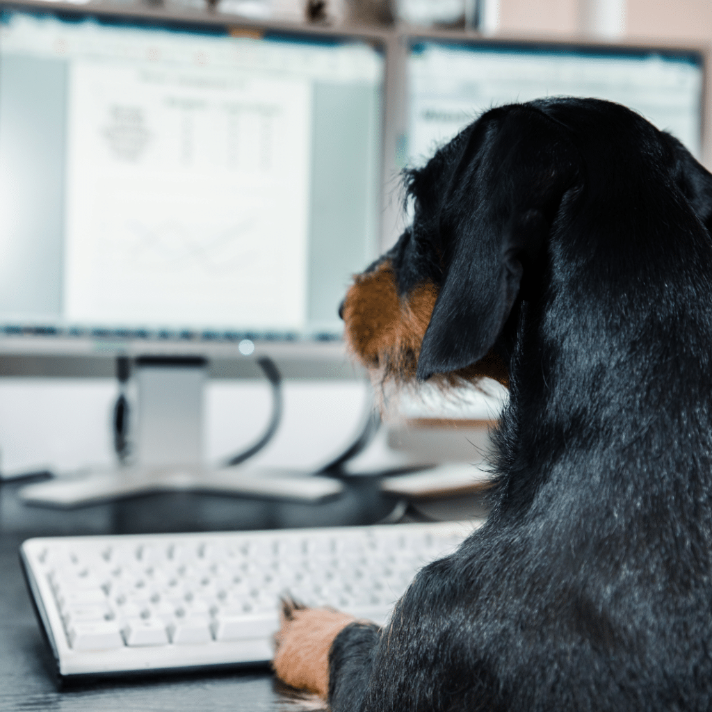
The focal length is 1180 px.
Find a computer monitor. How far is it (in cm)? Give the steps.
Position in the image: (543, 74)
Opposite edges: (409, 85), (704, 81)
Apparent size = sqrt((704 - 409)^2 + (85 - 81)^2) = 295 px
True size ≈ 25.7 cm
Distance from the camera = focal length * true size / apparent size = 1180 * 25.7 / 295 = 102.8 cm
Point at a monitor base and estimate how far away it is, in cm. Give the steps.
Position in the image: (180, 480)
Opposite edges: (18, 494), (339, 482)
Apparent size = sqrt((339 - 18)^2 + (494 - 482)^2) = 321 px
True size ≈ 27.8 cm
Distance from the camera = focal length * true size / apparent size = 1180 * 27.8 / 321 = 102.2 cm
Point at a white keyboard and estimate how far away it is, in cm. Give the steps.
Position in the image: (213, 590)
Opposite edges: (38, 615), (473, 526)
Apparent size = sqrt((473 - 38)^2 + (615 - 526)^2) = 444 px
True size ≈ 27.5 cm
Distance from the camera = focal length * true size / apparent size = 1180 * 27.5 / 444 = 73.1 cm
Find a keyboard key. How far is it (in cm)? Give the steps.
Position in the image: (244, 626)
Opposite edges: (212, 628), (278, 624)
Apparent size = sqrt((278 - 212)^2 + (628 - 624)^2) = 66 px
True size ≈ 3.9 cm
Distance from the camera = focal length * true size / apparent size = 1180 * 3.9 / 66 = 69.7 cm
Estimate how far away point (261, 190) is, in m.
1.002
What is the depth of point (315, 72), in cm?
100.3
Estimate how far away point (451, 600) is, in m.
0.602
